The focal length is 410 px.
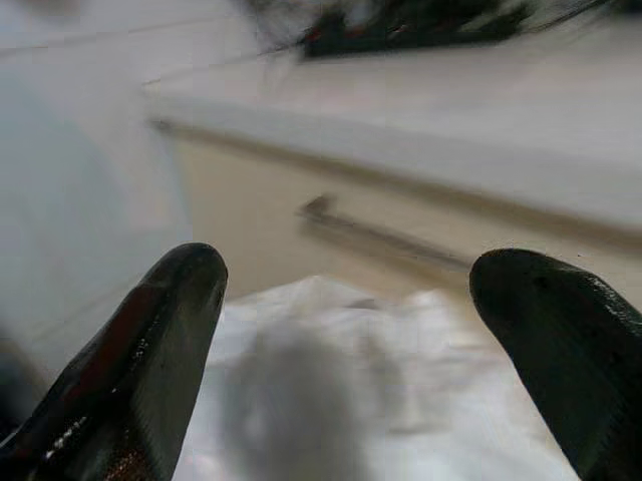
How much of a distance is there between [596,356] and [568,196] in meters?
0.171

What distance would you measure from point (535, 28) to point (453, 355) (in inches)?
17.32

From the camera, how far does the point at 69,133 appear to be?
40.1cm

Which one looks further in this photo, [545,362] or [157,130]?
[157,130]

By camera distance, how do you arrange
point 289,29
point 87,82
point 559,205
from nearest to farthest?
point 559,205 → point 87,82 → point 289,29

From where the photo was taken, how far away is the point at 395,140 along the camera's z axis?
0.850 ft

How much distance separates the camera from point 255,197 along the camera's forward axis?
0.403 metres

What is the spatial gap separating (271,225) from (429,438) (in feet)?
0.809

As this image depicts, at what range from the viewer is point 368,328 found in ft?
0.966

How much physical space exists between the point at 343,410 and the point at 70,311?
365mm

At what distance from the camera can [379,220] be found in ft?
0.997

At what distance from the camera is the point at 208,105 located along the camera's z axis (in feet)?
1.216

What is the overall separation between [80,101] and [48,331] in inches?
9.70

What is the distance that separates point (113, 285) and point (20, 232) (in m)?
0.115

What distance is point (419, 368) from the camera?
0.249 meters

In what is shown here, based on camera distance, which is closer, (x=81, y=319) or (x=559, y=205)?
(x=559, y=205)

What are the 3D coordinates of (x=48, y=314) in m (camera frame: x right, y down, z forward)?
(-0.288, 0.085, 0.434)

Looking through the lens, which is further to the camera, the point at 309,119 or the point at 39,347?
the point at 39,347

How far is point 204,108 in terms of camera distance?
0.376m

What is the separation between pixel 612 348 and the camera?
0.061 metres

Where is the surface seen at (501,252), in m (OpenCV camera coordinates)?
(0.043, 0.004, 0.096)

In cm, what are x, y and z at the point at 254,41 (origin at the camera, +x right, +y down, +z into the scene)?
(-8.4, -25.4, 53.1)

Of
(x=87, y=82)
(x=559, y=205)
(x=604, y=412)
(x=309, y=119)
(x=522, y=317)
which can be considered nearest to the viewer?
(x=604, y=412)
